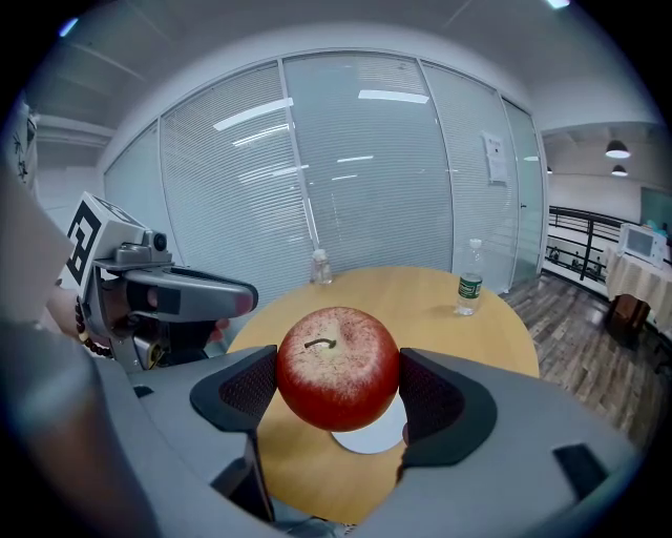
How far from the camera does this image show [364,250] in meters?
1.058

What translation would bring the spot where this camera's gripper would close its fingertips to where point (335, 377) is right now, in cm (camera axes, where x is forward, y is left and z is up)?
(-4.6, -0.6, 0.6)

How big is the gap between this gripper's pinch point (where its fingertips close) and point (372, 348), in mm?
45

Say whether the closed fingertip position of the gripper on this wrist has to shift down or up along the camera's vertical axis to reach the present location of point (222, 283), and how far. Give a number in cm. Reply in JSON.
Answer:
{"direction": "up", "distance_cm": 4.3}

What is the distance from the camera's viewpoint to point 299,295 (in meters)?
0.776

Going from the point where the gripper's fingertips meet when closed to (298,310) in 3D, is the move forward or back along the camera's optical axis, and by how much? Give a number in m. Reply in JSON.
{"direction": "forward", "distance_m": 0.536}

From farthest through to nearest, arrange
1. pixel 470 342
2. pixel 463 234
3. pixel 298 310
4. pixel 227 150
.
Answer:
1. pixel 463 234
2. pixel 227 150
3. pixel 298 310
4. pixel 470 342

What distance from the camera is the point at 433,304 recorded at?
49.0 cm

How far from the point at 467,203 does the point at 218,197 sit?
184.4 centimetres

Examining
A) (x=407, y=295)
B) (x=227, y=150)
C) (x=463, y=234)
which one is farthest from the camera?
(x=463, y=234)

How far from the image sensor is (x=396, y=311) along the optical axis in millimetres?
507

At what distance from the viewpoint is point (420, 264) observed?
3.706 feet

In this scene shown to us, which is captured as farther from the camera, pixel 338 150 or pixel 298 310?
pixel 338 150

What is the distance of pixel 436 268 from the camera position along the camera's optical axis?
1.157 m

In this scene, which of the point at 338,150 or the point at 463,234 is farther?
the point at 463,234

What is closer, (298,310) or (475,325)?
(475,325)

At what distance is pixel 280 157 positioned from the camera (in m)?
0.826

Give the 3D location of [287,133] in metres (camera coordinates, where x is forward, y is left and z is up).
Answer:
(0.779, 0.309, 0.844)

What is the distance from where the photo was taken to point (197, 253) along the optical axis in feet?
3.100

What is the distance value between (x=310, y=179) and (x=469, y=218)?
127.7 centimetres

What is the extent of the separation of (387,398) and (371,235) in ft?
3.373

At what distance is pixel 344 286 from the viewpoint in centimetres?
77.5

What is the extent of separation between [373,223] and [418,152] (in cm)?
60.7

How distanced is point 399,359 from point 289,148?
1.135 meters

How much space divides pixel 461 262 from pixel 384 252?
0.748 metres

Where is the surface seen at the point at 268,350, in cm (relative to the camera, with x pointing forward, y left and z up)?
(7.7, 3.7, -4.3)

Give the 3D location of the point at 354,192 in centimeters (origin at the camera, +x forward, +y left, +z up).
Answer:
(93.5, -10.9, 48.7)
